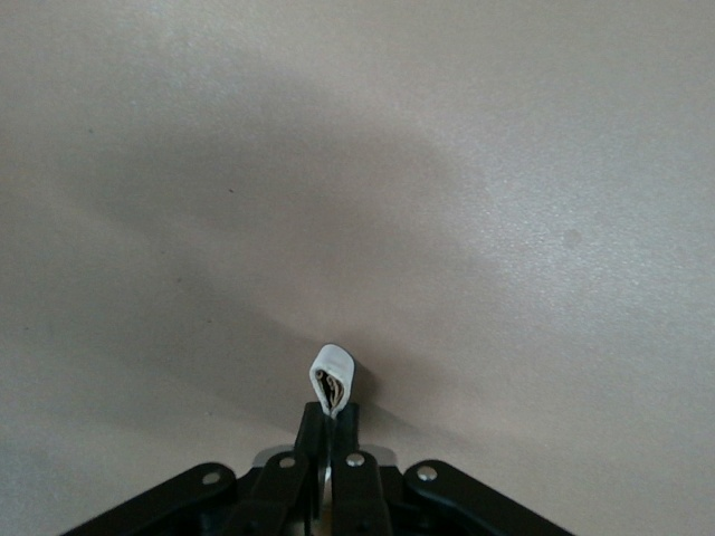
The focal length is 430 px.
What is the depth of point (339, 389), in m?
0.15
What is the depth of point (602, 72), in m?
0.14
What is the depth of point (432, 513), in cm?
10.1
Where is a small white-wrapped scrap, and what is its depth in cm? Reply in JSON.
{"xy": [334, 377], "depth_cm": 15.3}
